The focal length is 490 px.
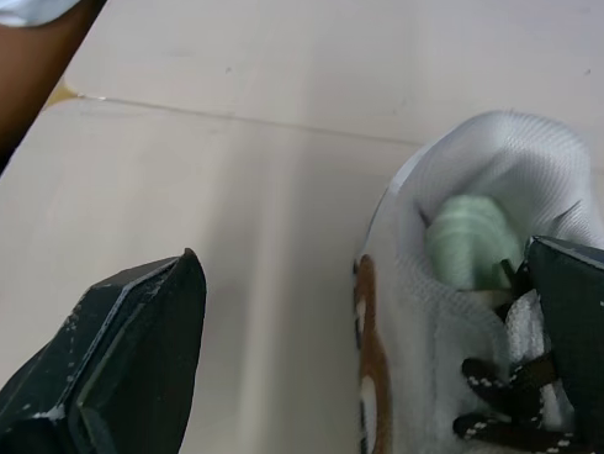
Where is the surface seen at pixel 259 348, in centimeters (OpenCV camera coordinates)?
(-1.3, 3.6, 14.5)

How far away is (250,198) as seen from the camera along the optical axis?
0.576 ft

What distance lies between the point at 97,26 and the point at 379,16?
13.6 centimetres

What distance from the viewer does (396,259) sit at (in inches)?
4.26

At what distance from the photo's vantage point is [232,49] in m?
0.220

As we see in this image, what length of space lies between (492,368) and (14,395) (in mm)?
77

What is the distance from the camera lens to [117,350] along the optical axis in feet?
0.206

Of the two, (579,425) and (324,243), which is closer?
(579,425)

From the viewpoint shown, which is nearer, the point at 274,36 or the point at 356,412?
the point at 356,412

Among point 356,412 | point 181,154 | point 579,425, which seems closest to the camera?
point 579,425

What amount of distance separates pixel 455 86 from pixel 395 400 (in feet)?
0.508

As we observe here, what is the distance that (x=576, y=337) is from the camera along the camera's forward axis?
80 mm

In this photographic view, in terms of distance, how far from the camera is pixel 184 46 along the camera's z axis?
222 millimetres

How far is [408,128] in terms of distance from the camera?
19.6 cm

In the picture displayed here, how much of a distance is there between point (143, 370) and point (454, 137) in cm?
8.6

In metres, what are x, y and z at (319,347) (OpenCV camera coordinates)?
(0.005, 0.036, 0.145)

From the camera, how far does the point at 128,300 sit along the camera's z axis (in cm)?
7.1

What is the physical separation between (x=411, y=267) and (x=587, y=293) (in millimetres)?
36

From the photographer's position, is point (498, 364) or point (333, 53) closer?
point (498, 364)

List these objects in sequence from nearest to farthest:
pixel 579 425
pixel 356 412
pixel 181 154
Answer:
pixel 579 425 → pixel 356 412 → pixel 181 154

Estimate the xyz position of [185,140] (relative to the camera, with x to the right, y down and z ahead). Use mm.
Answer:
(-45, -34, 190)

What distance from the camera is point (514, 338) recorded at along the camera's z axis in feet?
0.295

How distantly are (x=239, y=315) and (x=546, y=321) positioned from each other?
9.0 centimetres
